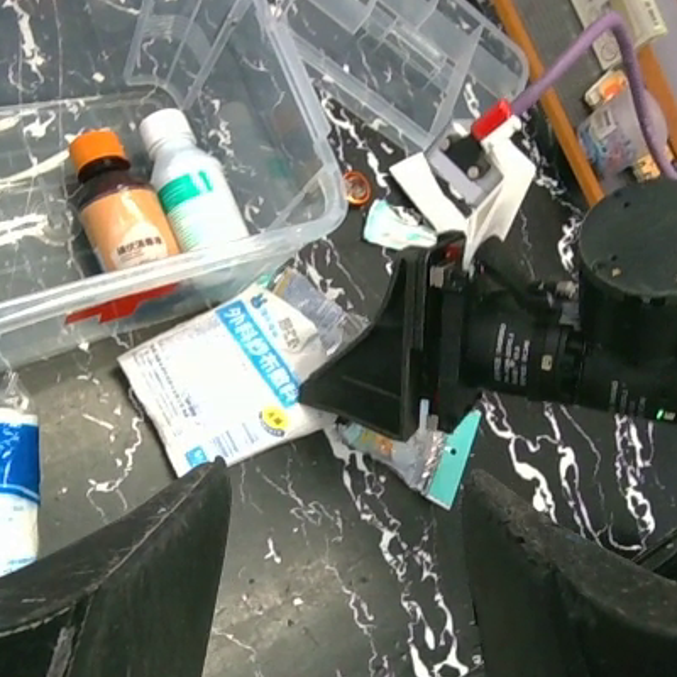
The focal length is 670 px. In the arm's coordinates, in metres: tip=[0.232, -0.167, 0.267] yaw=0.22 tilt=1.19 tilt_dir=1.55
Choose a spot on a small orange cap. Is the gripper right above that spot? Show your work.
Small orange cap: pixel (97, 144)
Spot straight below the gripper: (115, 526)
Error right in the image ≈ -0.036 m
Error up in the image ≈ 0.202 m
Image right, in the arm's axes = (cos(yaw), sin(yaw)) = (cos(0.22), sin(0.22)) = (0.976, 0.218)
Image up, in the arm's axes = (-sin(yaw), cos(yaw)) = (-0.218, 0.976)
Move = error right * image right + error up * image up = -0.036 * (0.976, 0.218) + 0.202 * (-0.218, 0.976) = (-0.079, 0.189) m
Goal = tip + move = (0.232, -0.167) + (-0.079, 0.189) = (0.153, 0.022) m
Length of the move = sqrt((-0.079)^2 + 0.189^2) = 0.205 m
Lined up (within 0.02 m)? 0.205 >= 0.02, so no
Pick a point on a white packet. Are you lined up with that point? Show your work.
White packet: pixel (217, 379)
Spot straight below the gripper: (115, 526)
Error right in the image ≈ 0.044 m
Error up in the image ≈ 0.083 m
Image right, in the arm's axes = (cos(yaw), sin(yaw)) = (cos(0.22), sin(0.22)) = (0.976, 0.218)
Image up, in the arm's axes = (-sin(yaw), cos(yaw)) = (-0.218, 0.976)
Move = error right * image right + error up * image up = 0.044 * (0.976, 0.218) + 0.083 * (-0.218, 0.976) = (0.025, 0.091) m
Goal = tip + move = (0.232, -0.167) + (0.025, 0.091) = (0.257, -0.076) m
Length of the move = sqrt(0.025^2 + 0.091^2) = 0.094 m
Lined up (within 0.02 m)? 0.094 >= 0.02, so no
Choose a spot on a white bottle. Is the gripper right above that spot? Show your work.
White bottle: pixel (202, 210)
Spot straight below the gripper: (115, 526)
Error right in the image ≈ 0.022 m
Error up in the image ≈ 0.173 m
Image right, in the arm's axes = (cos(yaw), sin(yaw)) = (cos(0.22), sin(0.22)) = (0.976, 0.218)
Image up, in the arm's axes = (-sin(yaw), cos(yaw)) = (-0.218, 0.976)
Move = error right * image right + error up * image up = 0.022 * (0.976, 0.218) + 0.173 * (-0.218, 0.976) = (-0.016, 0.174) m
Goal = tip + move = (0.232, -0.167) + (-0.016, 0.174) = (0.216, 0.007) m
Length of the move = sqrt((-0.016)^2 + 0.174^2) = 0.175 m
Lined up (within 0.02 m)? 0.175 >= 0.02, so no
